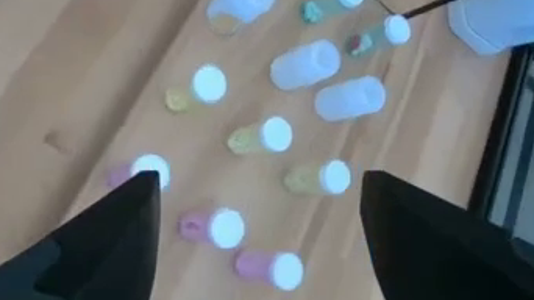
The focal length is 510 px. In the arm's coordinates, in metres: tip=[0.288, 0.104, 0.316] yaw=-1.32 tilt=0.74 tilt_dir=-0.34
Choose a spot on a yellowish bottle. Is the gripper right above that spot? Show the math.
Yellowish bottle: pixel (313, 177)
Spot straight below the gripper: (28, 227)
Gap right in the image ~ 0.208 m
Gap up in the image ~ 0.043 m
Image right, in the arm's axes = (cos(yaw), sin(yaw)) = (cos(-1.32), sin(-1.32)) = (0.248, -0.969)
Image up, in the arm's axes = (-sin(yaw), cos(yaw)) = (0.969, 0.248)
Move = gap right * image right + gap up * image up = 0.208 * (0.248, -0.969) + 0.043 * (0.969, 0.248) = (0.093, -0.191) m
Target = tip + move = (0.288, 0.104) + (0.093, -0.191) = (0.381, -0.087) m
Length of the move = sqrt(0.093**2 + (-0.191)**2) = 0.212 m
Lined up (within 0.02 m)? 0.212 >= 0.02, so no
